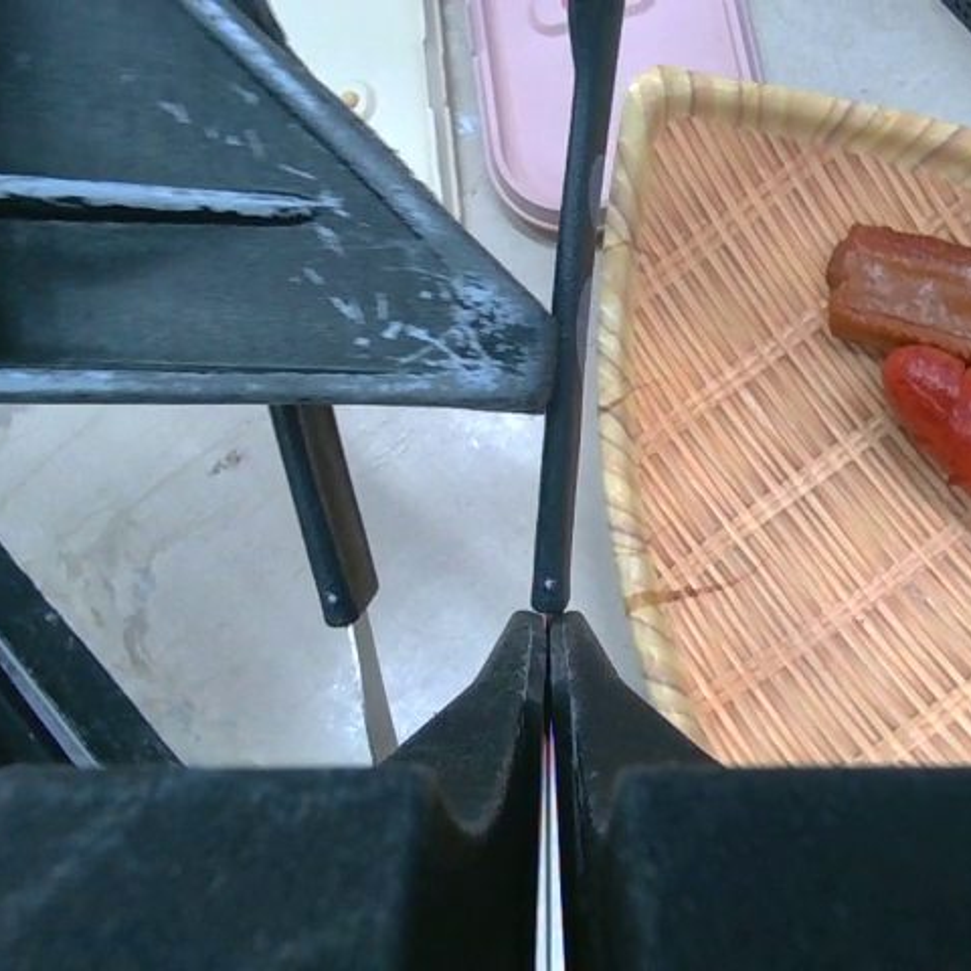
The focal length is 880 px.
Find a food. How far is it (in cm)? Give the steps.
Position in the image: (951, 298)
Edge pixels: (947, 351), (969, 250)
Size in the image = sqrt((969 - 947)^2 + (351 - 250)^2) = 103 px
Real size ≈ 2.9 cm
Depth = focal length * real size / size in the image = 880 * 2.9 / 103 = 24.8 cm
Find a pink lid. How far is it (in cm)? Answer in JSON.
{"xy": [707, 49], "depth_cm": 31.8}
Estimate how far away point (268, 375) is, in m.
0.113
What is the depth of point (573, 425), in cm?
13.4
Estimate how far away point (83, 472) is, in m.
0.357
